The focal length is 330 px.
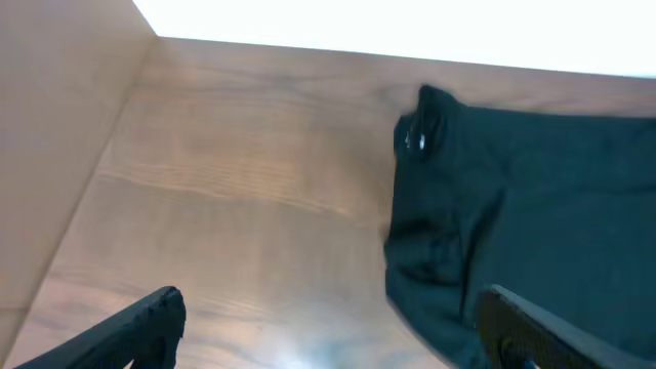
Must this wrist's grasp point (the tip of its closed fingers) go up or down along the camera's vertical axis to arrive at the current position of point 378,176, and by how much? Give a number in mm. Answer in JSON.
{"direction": "up", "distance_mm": 48}

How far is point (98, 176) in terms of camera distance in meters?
0.64

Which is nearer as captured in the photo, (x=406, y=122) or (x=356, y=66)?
(x=406, y=122)

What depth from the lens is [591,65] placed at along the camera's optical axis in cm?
61.7

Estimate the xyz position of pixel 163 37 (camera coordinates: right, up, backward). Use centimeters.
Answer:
(-38.2, 33.8, -75.5)

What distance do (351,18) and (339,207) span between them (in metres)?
0.35

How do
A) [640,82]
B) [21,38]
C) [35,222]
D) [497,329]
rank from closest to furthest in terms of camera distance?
[497,329] → [21,38] → [35,222] → [640,82]

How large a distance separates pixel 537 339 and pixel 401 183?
51.7 centimetres

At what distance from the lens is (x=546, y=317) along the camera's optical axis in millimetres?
71

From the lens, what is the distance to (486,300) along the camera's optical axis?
0.296 feet

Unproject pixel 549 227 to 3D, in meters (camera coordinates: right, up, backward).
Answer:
(0.355, -0.068, -0.533)

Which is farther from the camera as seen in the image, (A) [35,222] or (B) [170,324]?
(A) [35,222]

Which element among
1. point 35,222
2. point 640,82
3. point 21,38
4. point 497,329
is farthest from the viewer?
point 640,82

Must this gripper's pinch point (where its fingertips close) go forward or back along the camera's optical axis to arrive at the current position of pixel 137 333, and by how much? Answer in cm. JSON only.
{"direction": "back", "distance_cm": 2.2}

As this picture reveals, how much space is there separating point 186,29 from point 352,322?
687 millimetres

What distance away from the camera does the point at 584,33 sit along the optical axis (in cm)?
55.9

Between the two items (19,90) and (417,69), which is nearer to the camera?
(19,90)

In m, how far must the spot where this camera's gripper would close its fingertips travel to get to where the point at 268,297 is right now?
0.47

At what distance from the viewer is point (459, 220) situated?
0.54 m

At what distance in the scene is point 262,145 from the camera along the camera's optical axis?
2.075 feet

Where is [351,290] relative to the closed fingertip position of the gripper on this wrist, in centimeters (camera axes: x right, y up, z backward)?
(3.4, -13.3, -43.1)

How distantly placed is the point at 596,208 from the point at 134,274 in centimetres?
77.5

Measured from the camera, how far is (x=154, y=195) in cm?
61.2

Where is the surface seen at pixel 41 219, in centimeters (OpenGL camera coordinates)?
(-48.8, -5.9, -55.6)

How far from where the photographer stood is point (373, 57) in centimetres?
68.6

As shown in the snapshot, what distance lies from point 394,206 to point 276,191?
209 millimetres

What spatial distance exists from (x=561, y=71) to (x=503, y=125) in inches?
6.95
